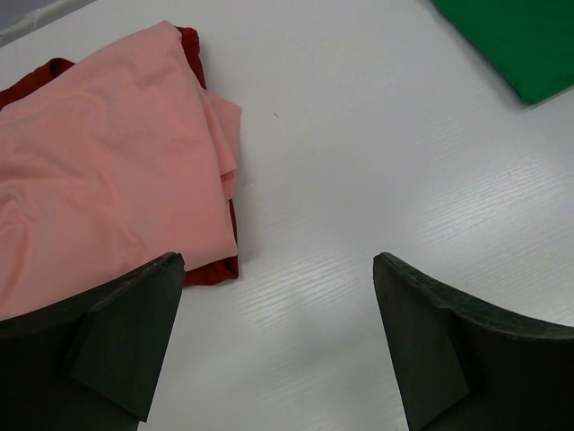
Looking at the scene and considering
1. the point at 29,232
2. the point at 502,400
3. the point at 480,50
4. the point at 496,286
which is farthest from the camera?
the point at 480,50

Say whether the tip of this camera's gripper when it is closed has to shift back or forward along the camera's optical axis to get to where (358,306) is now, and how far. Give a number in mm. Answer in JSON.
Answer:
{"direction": "forward", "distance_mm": 141}

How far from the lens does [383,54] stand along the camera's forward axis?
1.119ft

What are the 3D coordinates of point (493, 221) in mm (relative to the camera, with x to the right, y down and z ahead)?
(170, 1, 289)

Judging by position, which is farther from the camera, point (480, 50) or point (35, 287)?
point (480, 50)

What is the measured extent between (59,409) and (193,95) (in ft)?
0.826

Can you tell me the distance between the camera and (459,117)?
31.4 cm

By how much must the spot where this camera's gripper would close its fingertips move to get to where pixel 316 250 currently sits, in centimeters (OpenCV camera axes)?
(2.9, 0.9, 15.8)

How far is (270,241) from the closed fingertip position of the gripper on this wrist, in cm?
16.6

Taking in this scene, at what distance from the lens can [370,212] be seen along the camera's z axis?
307 millimetres

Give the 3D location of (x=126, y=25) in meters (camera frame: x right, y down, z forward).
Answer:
(-0.187, -0.225, 0.400)

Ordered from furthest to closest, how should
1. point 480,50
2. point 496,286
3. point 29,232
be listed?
point 480,50
point 29,232
point 496,286

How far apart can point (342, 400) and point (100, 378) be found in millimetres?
233

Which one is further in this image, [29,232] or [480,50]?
[480,50]

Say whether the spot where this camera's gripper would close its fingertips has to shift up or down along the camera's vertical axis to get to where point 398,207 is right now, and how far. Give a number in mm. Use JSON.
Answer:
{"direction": "up", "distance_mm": 27}

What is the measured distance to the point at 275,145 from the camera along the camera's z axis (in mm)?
337

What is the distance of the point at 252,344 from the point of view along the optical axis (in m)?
0.297

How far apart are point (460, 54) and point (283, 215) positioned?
226 mm

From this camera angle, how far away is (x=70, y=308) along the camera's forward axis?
0.087m

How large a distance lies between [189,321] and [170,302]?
0.608ft

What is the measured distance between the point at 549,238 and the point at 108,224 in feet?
1.182

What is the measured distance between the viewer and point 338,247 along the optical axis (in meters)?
0.305

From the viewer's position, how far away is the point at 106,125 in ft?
0.992

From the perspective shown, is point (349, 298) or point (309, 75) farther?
point (309, 75)

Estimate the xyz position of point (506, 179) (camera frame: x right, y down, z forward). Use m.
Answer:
(0.184, -0.035, 0.295)

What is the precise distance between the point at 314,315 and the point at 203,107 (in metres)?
0.201

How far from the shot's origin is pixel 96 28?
40.6cm
